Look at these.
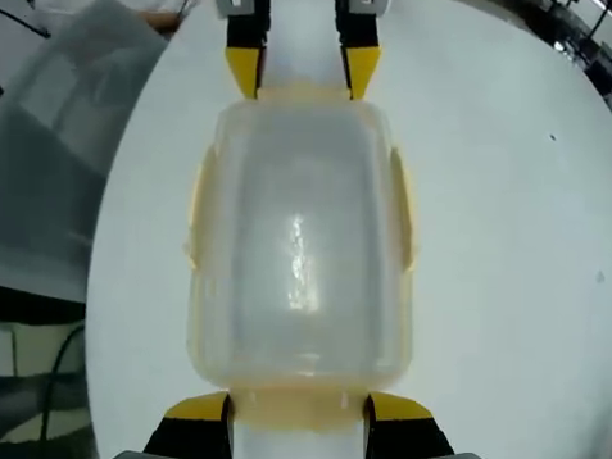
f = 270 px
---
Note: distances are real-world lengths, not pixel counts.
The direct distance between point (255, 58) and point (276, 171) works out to 82 mm.
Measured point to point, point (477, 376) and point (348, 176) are 198 mm apart.
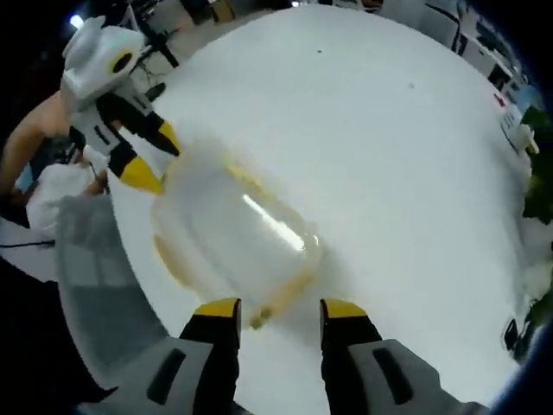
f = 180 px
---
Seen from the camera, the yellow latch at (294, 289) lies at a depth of 195 mm.
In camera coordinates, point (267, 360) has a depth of 178 mm.
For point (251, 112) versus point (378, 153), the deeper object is point (251, 112).
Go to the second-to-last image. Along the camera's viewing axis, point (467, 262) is 208 mm out.
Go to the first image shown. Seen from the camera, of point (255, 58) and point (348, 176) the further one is point (348, 176).
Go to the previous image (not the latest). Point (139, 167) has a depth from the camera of 250 mm.
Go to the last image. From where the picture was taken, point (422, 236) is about 173 mm away.
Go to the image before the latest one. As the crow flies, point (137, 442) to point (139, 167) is 282 mm.
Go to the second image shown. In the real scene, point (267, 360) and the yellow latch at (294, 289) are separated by 110 mm, point to point.
